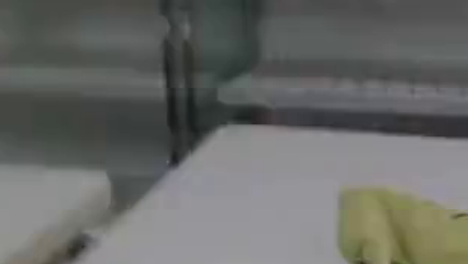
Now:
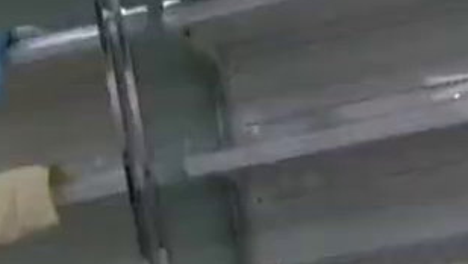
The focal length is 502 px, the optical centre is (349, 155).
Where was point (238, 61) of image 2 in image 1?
out of view
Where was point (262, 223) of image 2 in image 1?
[276, 5]
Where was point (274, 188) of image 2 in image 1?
out of view
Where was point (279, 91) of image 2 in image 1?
out of view
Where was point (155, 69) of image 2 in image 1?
out of view
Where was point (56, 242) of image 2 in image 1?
out of view
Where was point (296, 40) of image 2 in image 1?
out of view
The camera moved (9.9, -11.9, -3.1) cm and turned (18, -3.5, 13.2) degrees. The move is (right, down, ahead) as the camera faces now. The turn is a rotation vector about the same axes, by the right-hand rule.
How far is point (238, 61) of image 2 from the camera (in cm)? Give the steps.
Same point in image 1: out of view, so can't triangulate
Estimated depth ≈ 147.8 cm
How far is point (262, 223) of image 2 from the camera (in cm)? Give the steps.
Same point in image 1: (276, 5)
Lens distortion: small
With the camera's turn undone = (276, 5) rotated by (-18, 3.5, -13.2) degrees = (296, 182)
Disparity in y = 182 - 223 = -41 px
Pixels from centre = 182 - 155 = 27 px
Depth = (focal length × move down - pixels from centre × move ahead) / disparity = (502 × (-11.9) - 27 × (-3.1)) / (-41) = (-5973.8 - (-83.7)) / (-41) = -5890.1 / (-41) = 143.7 cm
